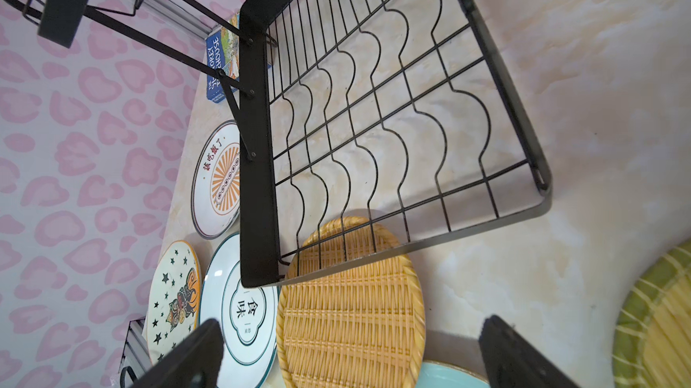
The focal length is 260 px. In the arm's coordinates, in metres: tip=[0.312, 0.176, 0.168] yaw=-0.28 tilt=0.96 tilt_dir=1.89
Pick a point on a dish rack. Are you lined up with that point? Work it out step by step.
Dish rack: at (386, 126)
Where the gripper would land if lowered vertically: (468, 292)
Error right in the picture ≈ -0.061 m
Error up in the picture ≈ 0.154 m
Picture right, in the arm's axes = (cos(yaw), sin(yaw)) = (cos(-0.28), sin(-0.28)) = (0.961, -0.276)
Picture up, in the arm's axes = (-sin(yaw), cos(yaw)) = (0.276, 0.961)
Move = error right · picture right + error up · picture up = -0.061 · (0.961, -0.276) + 0.154 · (0.276, 0.961) = (-0.016, 0.165) m
New position = tip + move = (0.312, 0.176) + (-0.016, 0.165) = (0.296, 0.341) m
Length of the move = √((-0.016)² + 0.165²) = 0.166 m
Lined up (within 0.02 m)? 0.166 ≥ 0.02, so no
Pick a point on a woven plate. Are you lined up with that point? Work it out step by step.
Woven plate: at (349, 316)
Where the gripper would land if lowered vertically: (468, 292)
Error right in the picture ≈ -0.112 m
Error up in the picture ≈ -0.026 m
Picture right, in the arm's axes = (cos(yaw), sin(yaw)) = (cos(-0.28), sin(-0.28)) = (0.961, -0.276)
Picture up, in the arm's axes = (-sin(yaw), cos(yaw)) = (0.276, 0.961)
Move = error right · picture right + error up · picture up = -0.112 · (0.961, -0.276) + (-0.026) · (0.276, 0.961) = (-0.115, 0.006) m
New position = tip + move = (0.312, 0.176) + (-0.115, 0.006) = (0.197, 0.182) m
Length of the move = √((-0.115)² + 0.006²) = 0.115 m
Lined up (within 0.02 m)? 0.115 ≥ 0.02, so no
